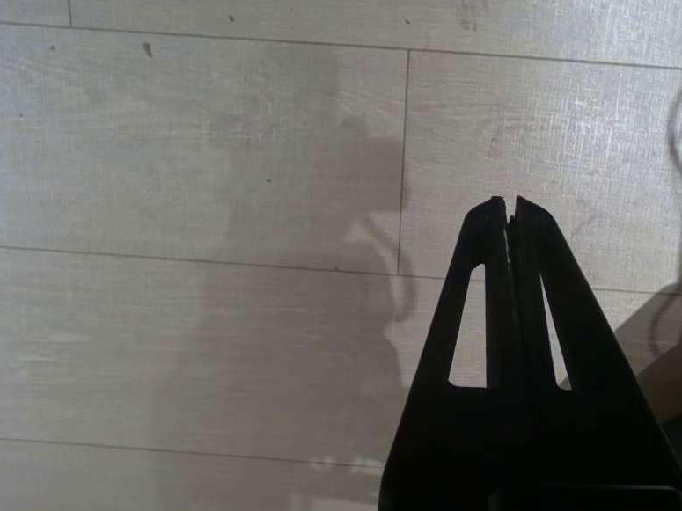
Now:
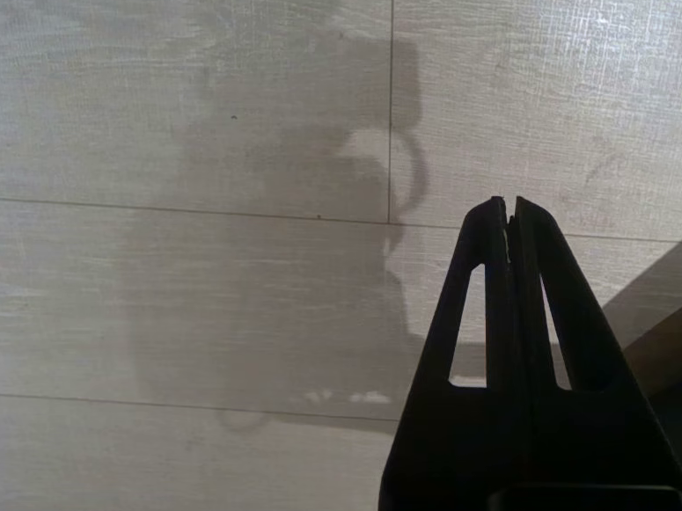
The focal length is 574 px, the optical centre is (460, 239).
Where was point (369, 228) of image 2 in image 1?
[380, 278]
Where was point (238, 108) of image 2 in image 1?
[273, 173]
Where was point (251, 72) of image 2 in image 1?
[286, 143]
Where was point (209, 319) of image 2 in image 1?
[229, 364]
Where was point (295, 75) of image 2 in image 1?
[323, 145]
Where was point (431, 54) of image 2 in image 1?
[437, 129]
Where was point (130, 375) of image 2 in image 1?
[150, 421]
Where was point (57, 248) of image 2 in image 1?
[100, 295]
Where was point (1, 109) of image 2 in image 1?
[71, 172]
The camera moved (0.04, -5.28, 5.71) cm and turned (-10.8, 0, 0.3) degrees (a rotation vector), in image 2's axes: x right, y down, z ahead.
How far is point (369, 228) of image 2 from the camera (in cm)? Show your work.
Same point in image 1: (380, 278)
Lens distortion: small
Corrected for the turn = (380, 278) rotated by (10.8, 0, -0.3) degrees = (380, 170)
Shift in y = 170 - 228 = -58 px
Pixels from centre = 170 - 239 = -69 px
Depth = (focal length * move down - pixels from centre * move ahead) / shift = (574 * (-5.28) - (-69) * 5.71) / (-58) = (-3030.72 - (-393.99)) / (-58) = -2636.73 / (-58) = 45.5 cm
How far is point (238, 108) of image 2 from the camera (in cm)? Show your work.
Same point in image 1: (273, 173)
Lens distortion: small
Corrected for the turn = (273, 173) rotated by (10.8, 0, -0.3) degrees = (265, 61)
Shift in y = 61 - 108 = -47 px
Pixels from centre = 61 - 239 = -178 px
Depth = (focal length * move down - pixels from centre * move ahead) / shift = (574 * (-5.28) - (-178) * 5.71) / (-47) = (-3030.72 - (-1016.38)) / (-47) = -2014.34 / (-47) = 42.9 cm
